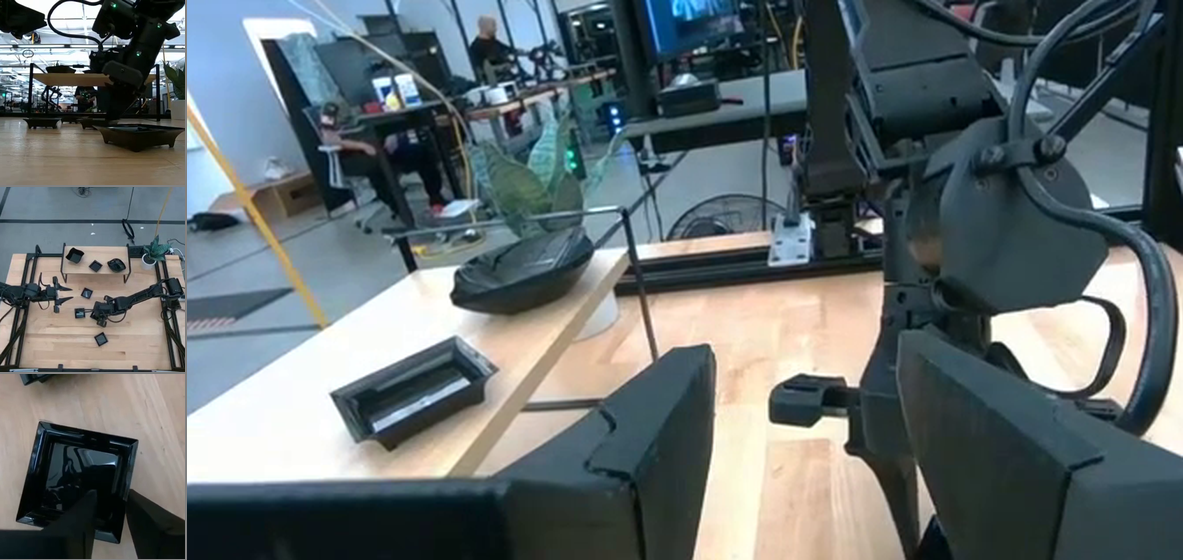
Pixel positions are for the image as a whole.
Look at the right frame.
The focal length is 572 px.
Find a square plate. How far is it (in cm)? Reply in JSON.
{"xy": [412, 391], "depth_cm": 26.0}
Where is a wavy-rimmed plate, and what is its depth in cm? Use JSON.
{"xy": [521, 269], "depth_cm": 36.0}
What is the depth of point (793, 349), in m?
0.550
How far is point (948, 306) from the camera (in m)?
0.253
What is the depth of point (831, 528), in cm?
35.4
